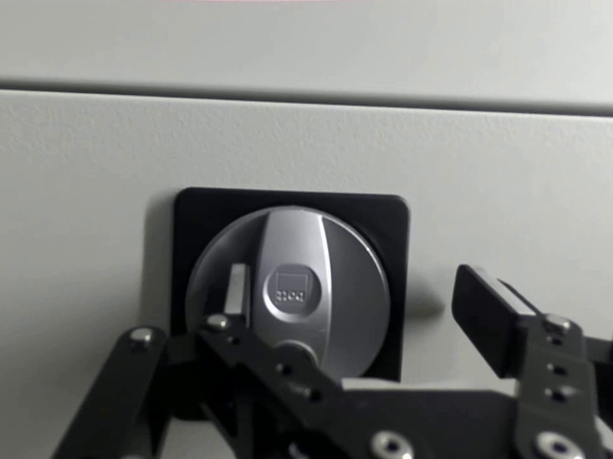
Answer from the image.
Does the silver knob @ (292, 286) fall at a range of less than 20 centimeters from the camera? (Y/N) Y
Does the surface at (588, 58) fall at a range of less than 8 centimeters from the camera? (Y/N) N
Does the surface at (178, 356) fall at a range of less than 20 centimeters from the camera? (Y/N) Y
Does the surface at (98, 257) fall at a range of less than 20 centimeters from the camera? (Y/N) Y
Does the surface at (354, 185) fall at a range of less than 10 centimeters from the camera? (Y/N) N
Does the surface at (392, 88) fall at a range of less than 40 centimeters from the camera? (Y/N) Y
